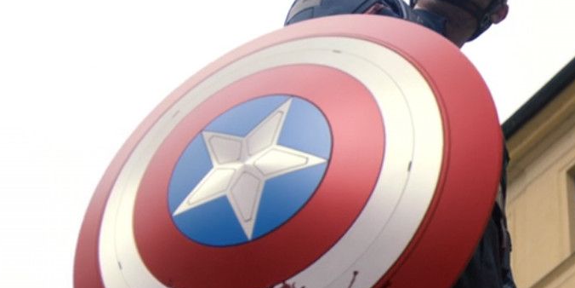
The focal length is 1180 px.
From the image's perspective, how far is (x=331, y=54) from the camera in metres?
2.47

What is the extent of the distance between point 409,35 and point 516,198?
51.6 feet

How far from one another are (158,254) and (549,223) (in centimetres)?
1480

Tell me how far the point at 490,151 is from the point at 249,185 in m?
0.45

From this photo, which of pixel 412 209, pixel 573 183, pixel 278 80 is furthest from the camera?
pixel 573 183

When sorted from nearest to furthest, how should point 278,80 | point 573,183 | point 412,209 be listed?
point 412,209, point 278,80, point 573,183

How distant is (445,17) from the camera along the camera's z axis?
9.93 feet

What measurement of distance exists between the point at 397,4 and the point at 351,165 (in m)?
0.89

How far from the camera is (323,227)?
2074 mm

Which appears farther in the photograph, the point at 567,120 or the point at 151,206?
the point at 567,120

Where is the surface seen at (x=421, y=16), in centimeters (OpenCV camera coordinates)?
(34, -33, 300)

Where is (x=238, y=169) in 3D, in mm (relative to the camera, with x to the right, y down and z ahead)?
(-93, 50, 2262)

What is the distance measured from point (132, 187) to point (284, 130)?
1.24 ft

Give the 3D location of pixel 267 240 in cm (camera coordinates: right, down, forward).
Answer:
(-4, 17, 210)

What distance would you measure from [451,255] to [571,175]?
1551 cm

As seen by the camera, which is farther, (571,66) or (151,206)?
(571,66)

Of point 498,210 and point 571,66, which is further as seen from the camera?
point 571,66

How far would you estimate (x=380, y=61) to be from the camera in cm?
240

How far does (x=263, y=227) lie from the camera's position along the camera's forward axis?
2112mm

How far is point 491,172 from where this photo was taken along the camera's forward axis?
2.11 meters

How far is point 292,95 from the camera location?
240 centimetres

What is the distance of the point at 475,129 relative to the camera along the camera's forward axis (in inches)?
86.2

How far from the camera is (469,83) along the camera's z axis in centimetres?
231
